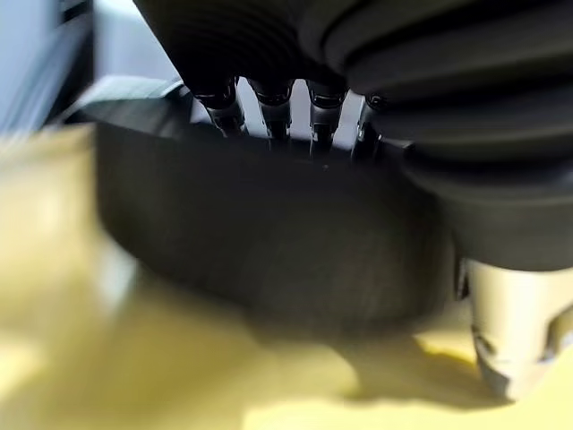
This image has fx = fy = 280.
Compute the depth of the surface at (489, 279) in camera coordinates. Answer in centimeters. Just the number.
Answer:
7.1
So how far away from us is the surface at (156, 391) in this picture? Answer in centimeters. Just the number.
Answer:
11.9
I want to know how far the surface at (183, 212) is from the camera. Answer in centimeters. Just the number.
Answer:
14.3
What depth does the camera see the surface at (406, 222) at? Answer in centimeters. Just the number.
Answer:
11.9
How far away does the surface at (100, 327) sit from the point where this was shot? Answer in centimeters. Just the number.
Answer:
13.7
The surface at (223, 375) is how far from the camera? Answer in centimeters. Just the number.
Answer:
12.2
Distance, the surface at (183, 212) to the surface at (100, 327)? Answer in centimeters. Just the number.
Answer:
6.8
